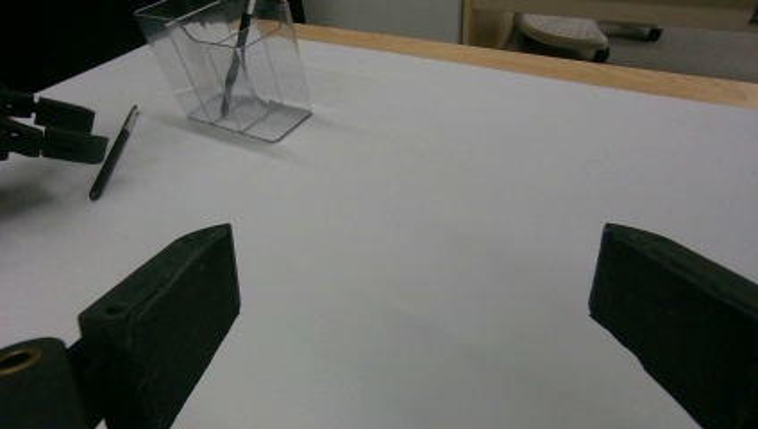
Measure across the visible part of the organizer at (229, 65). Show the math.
Real span: about 13.1 cm
Opposite edges: (163, 70), (303, 70)
Apparent span = 303 - 163 = 140 px
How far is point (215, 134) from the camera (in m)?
0.365
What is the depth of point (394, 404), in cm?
17.9
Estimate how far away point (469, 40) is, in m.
1.468
